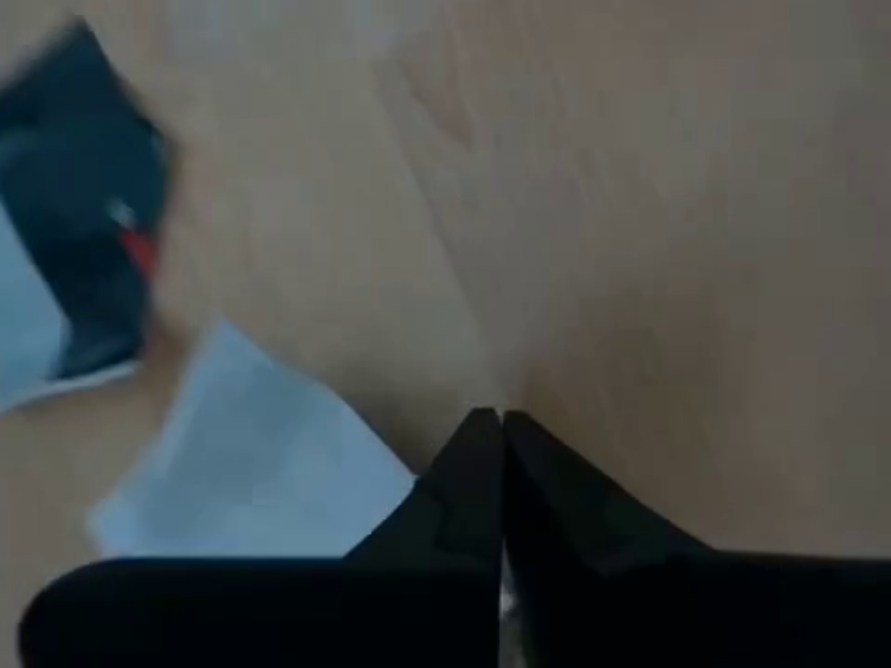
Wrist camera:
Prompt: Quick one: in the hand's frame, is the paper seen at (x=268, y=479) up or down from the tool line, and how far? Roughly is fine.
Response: down by 2 cm

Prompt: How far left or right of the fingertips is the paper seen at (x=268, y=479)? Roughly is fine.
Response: left by 5 cm

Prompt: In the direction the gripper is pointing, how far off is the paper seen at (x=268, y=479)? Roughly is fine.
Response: 2 cm

